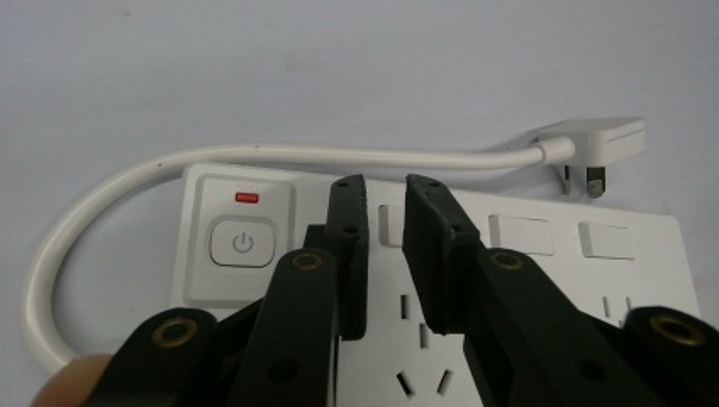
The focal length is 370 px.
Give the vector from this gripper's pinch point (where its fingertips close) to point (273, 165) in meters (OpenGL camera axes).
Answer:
(-0.043, 0.017, -0.029)

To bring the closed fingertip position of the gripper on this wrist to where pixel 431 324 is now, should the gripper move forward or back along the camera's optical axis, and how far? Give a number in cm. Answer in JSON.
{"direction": "back", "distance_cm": 2.7}

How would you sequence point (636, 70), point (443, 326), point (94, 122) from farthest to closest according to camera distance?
point (636, 70) > point (94, 122) > point (443, 326)

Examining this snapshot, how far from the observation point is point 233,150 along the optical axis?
133mm

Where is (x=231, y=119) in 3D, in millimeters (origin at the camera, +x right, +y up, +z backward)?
(-50, 33, -142)

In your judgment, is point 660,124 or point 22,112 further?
point 660,124

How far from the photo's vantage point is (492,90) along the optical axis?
18.8 centimetres

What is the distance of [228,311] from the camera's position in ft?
0.336

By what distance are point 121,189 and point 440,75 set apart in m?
0.144

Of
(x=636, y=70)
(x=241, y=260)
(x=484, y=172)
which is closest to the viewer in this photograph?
(x=241, y=260)

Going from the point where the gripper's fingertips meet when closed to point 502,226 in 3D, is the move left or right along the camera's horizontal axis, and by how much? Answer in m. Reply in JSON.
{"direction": "right", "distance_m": 0.043}

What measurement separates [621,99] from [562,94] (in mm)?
46

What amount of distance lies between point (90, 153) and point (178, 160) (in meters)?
0.029

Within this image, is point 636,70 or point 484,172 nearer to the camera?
point 484,172

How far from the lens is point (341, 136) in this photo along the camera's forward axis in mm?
155

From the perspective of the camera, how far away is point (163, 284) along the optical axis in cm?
12.1

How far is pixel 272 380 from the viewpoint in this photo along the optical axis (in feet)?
0.163

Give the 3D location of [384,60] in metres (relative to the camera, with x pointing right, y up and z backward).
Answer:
(0.011, 0.067, -0.171)

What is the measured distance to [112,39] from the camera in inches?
5.33

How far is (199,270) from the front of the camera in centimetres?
10.2

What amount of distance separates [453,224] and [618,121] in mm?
138

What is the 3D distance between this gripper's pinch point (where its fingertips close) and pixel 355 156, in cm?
3.9

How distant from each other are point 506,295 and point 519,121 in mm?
149

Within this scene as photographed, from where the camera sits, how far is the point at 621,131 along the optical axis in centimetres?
15.7

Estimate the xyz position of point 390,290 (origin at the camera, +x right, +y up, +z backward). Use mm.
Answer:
(10, -28, -118)

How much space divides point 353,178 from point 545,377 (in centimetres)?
6.8

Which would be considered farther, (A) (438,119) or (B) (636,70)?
(B) (636,70)
